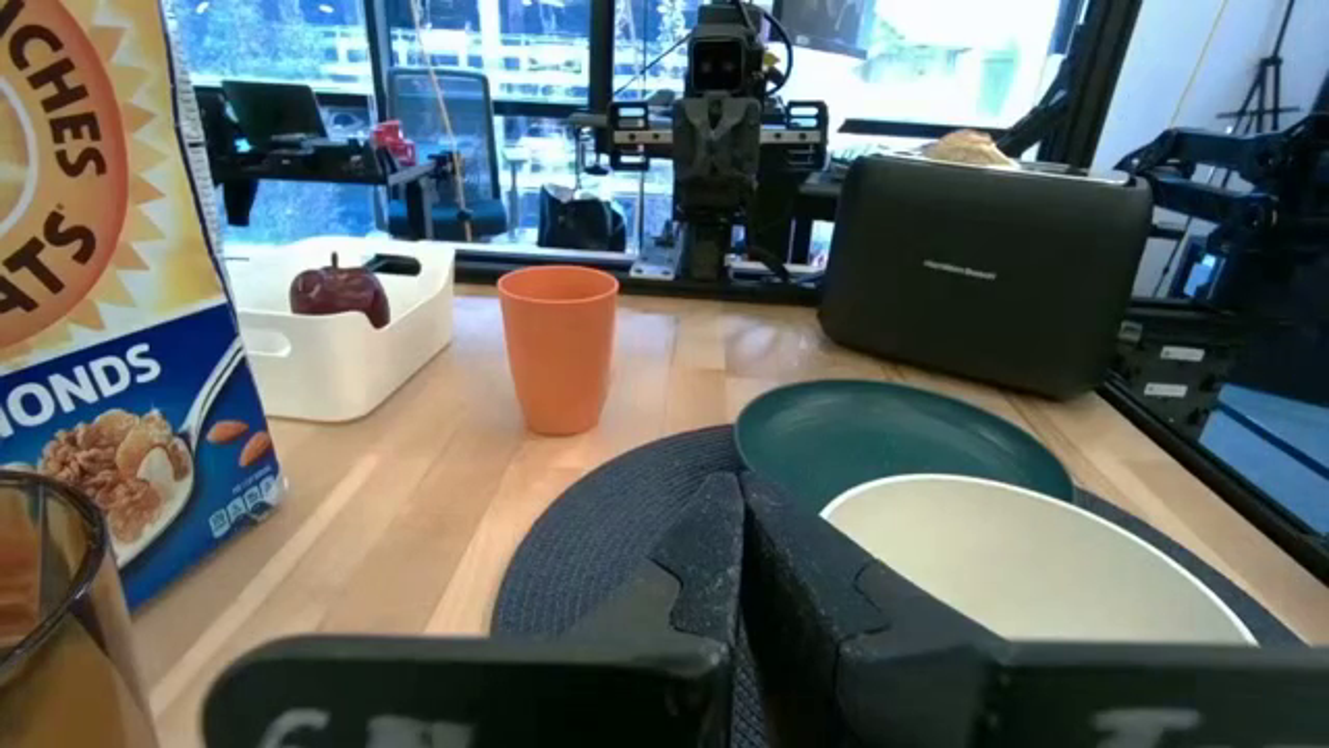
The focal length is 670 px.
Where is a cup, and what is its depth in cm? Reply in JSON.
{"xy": [574, 331], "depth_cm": 42.7}
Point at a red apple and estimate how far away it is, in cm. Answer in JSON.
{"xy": [339, 289], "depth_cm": 48.6}
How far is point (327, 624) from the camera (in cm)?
30.3
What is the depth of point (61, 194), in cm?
26.1
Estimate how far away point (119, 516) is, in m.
0.294
